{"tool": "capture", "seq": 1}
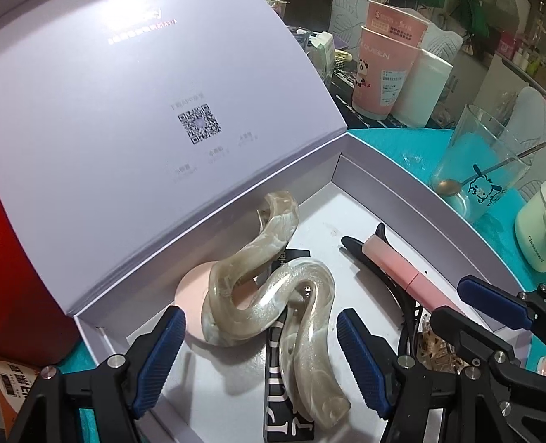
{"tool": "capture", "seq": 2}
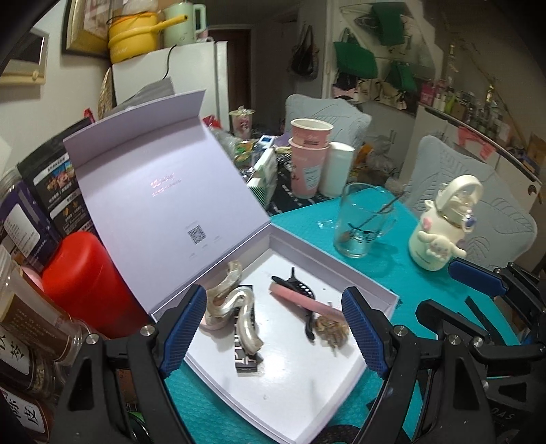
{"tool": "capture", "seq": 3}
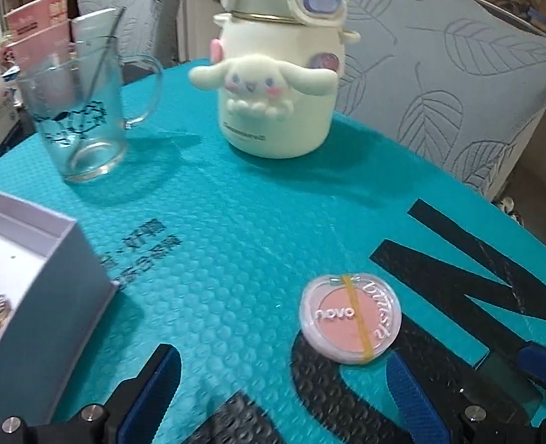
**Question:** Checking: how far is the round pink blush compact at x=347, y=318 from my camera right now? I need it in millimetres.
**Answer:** 149 mm

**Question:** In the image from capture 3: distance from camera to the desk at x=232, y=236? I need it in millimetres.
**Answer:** 197 mm

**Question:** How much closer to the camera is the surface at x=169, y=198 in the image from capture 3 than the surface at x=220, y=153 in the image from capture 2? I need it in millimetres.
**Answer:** 87 mm

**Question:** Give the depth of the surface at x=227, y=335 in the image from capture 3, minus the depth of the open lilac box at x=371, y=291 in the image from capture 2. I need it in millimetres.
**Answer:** -102 mm

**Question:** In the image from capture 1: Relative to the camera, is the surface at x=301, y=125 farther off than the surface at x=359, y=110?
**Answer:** no

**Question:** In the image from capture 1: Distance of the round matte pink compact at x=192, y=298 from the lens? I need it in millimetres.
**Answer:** 132 mm

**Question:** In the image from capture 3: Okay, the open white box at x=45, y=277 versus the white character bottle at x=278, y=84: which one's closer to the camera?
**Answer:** the open white box

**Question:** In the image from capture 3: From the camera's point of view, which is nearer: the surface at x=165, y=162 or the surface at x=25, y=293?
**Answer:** the surface at x=25, y=293

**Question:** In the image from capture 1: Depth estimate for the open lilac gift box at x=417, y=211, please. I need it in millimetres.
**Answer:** 175 mm

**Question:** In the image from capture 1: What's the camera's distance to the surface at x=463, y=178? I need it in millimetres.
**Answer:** 185 mm

